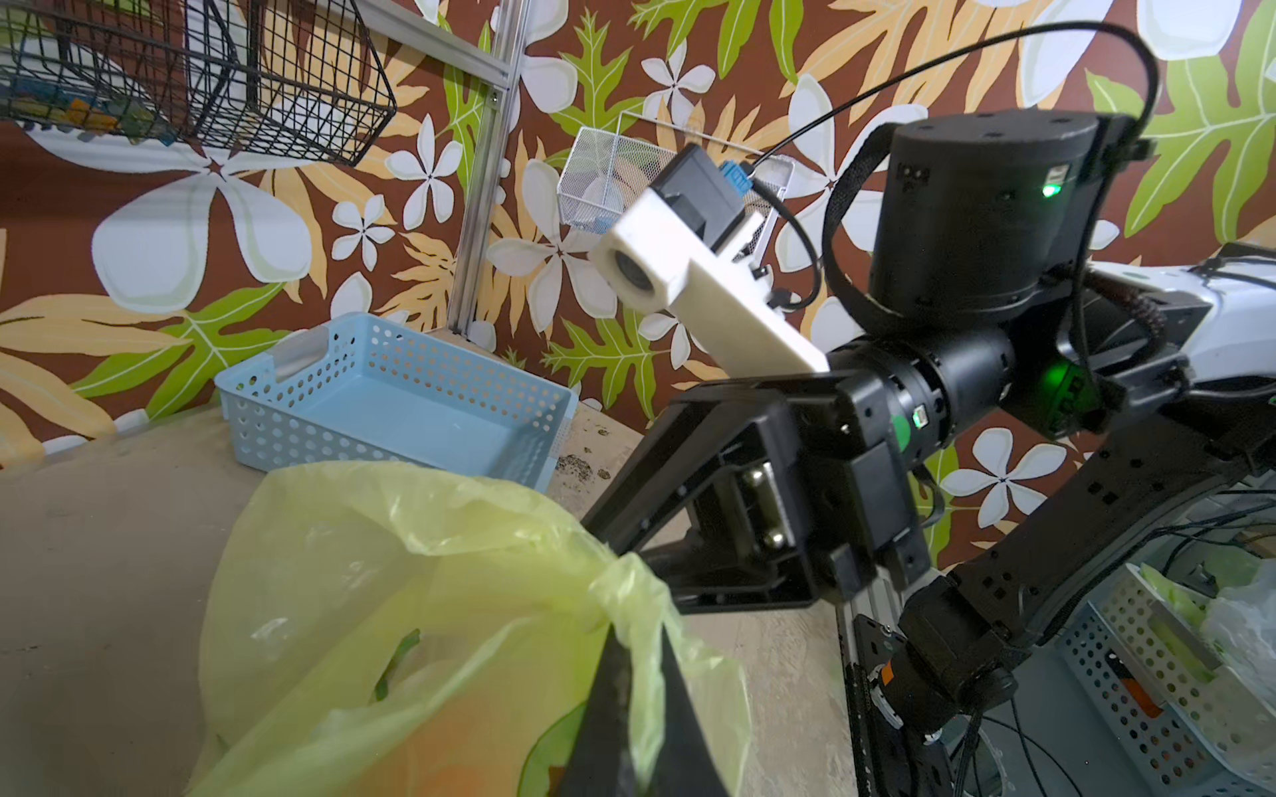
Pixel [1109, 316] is 37.3 cm above the table.
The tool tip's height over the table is 27.8 cm.
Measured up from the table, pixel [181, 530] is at 0.0 cm.
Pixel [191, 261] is 13.1 cm above the table.
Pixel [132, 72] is 27.5 cm above the table.
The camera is 36.1 cm above the table.
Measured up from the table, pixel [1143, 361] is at 36.3 cm.
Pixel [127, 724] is 0.0 cm above the table.
